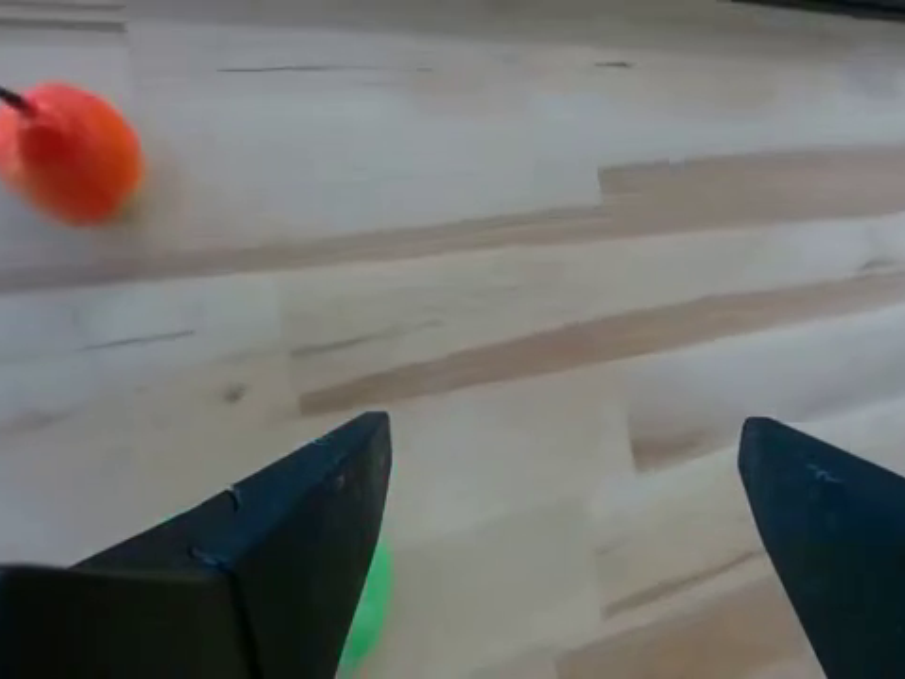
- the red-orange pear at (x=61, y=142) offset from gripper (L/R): Left 10.9 cm.
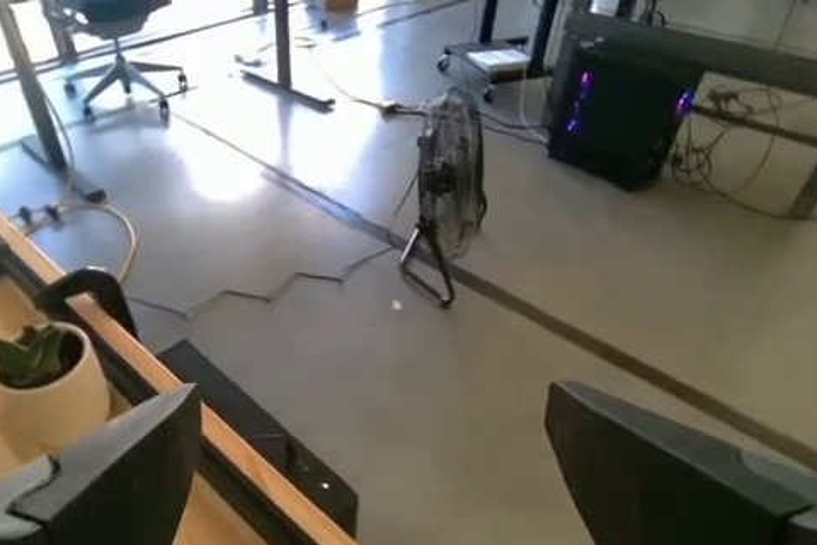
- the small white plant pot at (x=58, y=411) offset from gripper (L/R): Left 22.4 cm.
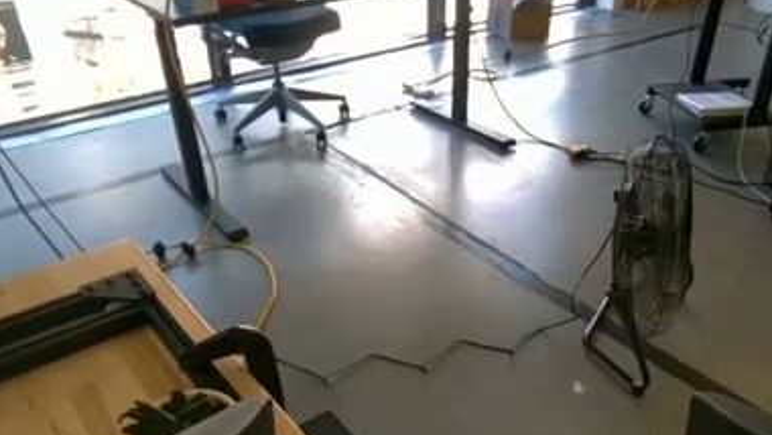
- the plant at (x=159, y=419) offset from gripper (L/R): Left 19.7 cm.
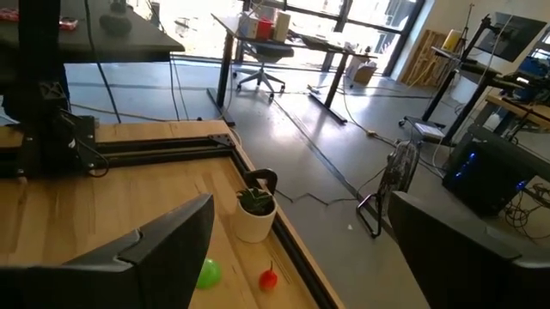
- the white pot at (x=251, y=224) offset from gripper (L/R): Left 6.4 cm.
